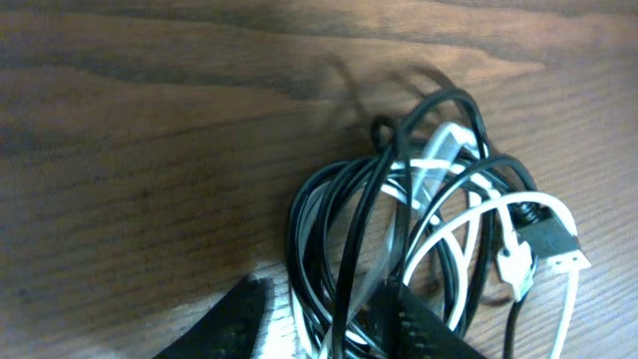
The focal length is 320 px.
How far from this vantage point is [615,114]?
0.519ft

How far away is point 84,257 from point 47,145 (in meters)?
0.031

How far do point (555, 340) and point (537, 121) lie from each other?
0.110 m

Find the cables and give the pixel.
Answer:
(438, 164)

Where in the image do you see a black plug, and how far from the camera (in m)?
(553,239), 0.124 m

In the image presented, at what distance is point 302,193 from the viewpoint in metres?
0.104

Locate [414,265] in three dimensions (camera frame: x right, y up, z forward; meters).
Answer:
(0.032, -0.030, 0.112)

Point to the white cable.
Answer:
(469,208)

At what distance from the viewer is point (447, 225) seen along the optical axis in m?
0.113

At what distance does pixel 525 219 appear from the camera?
0.410ft

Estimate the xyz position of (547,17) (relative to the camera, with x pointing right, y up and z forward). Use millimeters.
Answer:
(96, 69, 136)

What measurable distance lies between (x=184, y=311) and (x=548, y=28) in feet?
0.583

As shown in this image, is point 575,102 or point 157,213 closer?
point 157,213

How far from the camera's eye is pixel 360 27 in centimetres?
10.7

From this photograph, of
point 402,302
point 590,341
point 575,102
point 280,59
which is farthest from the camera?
point 590,341

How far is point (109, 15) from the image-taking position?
8.3 centimetres

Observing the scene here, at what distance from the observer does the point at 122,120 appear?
0.087 metres

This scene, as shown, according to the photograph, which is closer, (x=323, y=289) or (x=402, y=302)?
(x=402, y=302)

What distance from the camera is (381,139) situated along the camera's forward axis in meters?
0.114

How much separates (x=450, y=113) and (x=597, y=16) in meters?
0.094
